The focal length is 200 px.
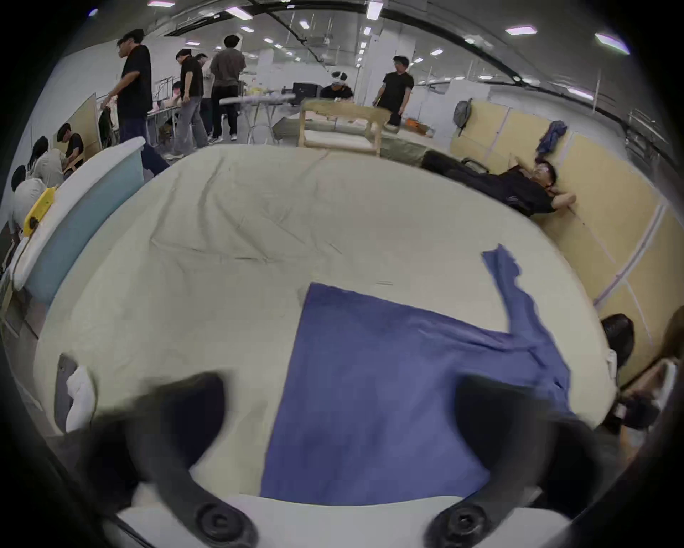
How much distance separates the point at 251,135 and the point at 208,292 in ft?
5.816

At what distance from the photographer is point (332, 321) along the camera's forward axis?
26.3 cm

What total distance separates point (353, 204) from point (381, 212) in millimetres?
72

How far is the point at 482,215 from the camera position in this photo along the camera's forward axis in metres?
0.652

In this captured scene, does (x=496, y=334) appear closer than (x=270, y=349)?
No

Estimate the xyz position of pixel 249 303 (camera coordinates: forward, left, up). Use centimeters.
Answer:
(25.8, 12.7, -3.8)

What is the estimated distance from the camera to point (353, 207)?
467 millimetres

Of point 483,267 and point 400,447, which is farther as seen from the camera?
point 483,267

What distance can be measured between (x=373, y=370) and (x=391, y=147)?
1.887 m

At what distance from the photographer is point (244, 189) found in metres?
0.451

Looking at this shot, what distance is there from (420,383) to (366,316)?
0.117 meters

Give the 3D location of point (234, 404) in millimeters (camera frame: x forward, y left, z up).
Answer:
(172, 118, -141)

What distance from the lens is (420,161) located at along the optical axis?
1.640m

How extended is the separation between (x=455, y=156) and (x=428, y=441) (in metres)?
2.271

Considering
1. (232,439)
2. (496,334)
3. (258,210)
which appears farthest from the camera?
(258,210)

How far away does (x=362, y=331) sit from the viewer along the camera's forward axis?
26.1 centimetres

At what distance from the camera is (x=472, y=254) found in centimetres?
44.1

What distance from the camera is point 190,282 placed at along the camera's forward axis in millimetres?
256

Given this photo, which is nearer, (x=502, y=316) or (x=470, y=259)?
(x=502, y=316)

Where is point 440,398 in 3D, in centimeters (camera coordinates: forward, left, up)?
(21.1, -12.7, -15.9)

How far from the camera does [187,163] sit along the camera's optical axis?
544 mm

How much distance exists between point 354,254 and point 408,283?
10.8 cm

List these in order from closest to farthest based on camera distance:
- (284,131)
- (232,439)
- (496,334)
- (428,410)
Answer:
(232,439)
(428,410)
(496,334)
(284,131)
